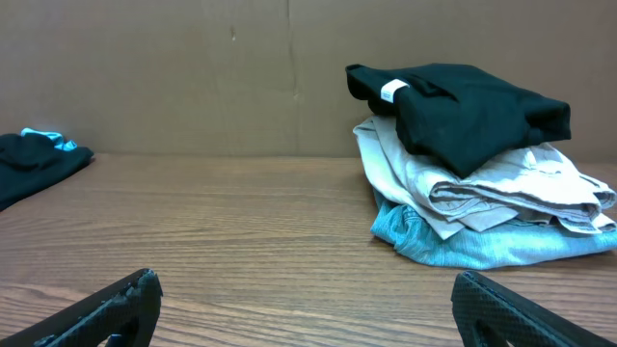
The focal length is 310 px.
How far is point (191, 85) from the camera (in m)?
0.602
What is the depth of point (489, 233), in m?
0.336
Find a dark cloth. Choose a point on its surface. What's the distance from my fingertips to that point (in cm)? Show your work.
Where the fingertips would meet: at (305, 287), depth ≈ 9.5 cm
Dark cloth: at (469, 117), depth ≈ 34.1 cm
Ahead = object depth − fingertip depth = 34.1 − 9.5 = 24.6 cm
Right of the fingertips ≈ 18.0 cm
Down from the fingertips ≈ -9.5 cm
Straight-line distance = √(ahead² + right² + down²) = √(24.6² + 18.0² + (-9.5)²) = 31.9 cm
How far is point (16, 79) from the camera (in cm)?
65.5
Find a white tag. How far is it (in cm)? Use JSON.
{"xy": [388, 88], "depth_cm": 38.0}
